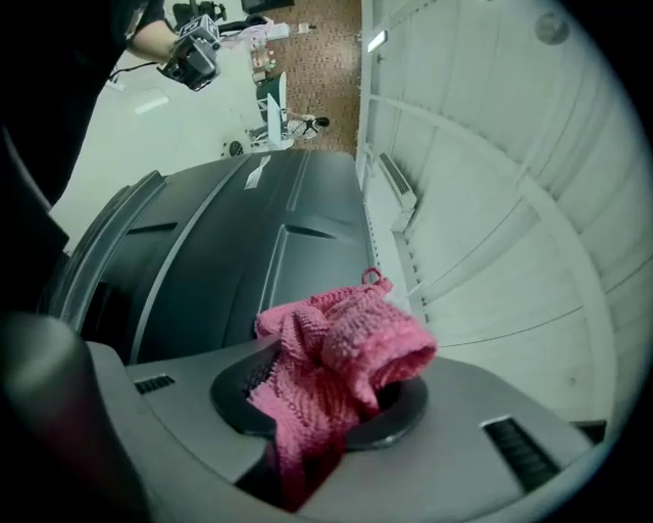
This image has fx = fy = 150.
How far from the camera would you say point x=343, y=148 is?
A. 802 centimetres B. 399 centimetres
B.
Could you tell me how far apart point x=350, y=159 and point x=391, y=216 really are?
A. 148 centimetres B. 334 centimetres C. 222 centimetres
C.
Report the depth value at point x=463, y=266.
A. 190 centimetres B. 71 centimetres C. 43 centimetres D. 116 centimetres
D.
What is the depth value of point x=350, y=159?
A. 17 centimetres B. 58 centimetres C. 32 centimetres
C.
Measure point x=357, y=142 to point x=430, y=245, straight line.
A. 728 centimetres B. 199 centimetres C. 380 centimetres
C.
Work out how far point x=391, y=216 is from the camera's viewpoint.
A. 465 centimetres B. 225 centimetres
B.
